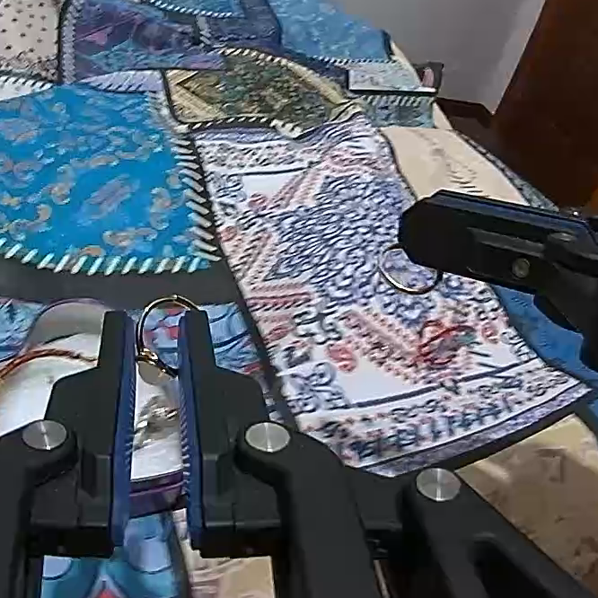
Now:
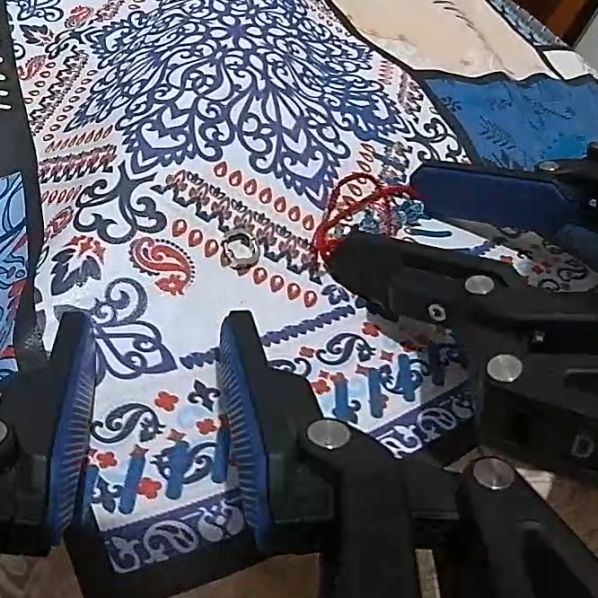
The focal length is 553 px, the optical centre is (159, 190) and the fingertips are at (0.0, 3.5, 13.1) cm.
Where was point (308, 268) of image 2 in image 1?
[413, 366]
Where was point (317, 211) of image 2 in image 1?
[417, 337]
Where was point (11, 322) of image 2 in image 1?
[262, 382]
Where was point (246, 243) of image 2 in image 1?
[381, 351]
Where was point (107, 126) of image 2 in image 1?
[300, 281]
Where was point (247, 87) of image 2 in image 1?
[380, 265]
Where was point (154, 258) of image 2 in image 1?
[337, 354]
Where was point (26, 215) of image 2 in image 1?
[246, 328]
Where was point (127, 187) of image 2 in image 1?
[321, 316]
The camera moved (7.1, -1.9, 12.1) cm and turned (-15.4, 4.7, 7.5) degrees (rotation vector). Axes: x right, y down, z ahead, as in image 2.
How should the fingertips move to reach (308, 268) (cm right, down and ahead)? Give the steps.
Match in image 1: (413, 366)
Lens distortion: too large to triangulate
Depth by eye ≈ 14.8 cm
Right of the camera ≈ 4.1 cm
Down from the camera ≈ 2.2 cm
From the fingertips = (right, down, depth) - fingertips = (4.1, 2.2, 14.8) - (0.0, 3.5, 13.1) = (4.1, -1.3, 1.7) cm
Between the fingers? no
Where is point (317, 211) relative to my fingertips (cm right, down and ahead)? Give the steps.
Match in image 1: (417, 337)
Lens distortion: too large to triangulate
Depth by eye ≈ 16.0 cm
Right of the camera = (x - centre x) · depth / focal length = (317 - 159) · 16.0 / 553 = 4.6 cm
Down from the camera = (y - centre y) · depth / focal length = (211 - 190) · 16.0 / 553 = 0.6 cm
From the fingertips = (right, down, depth) - fingertips = (4.6, 0.6, 16.0) - (0.0, 3.5, 13.1) = (4.6, -2.9, 2.9) cm
Between the fingers? no
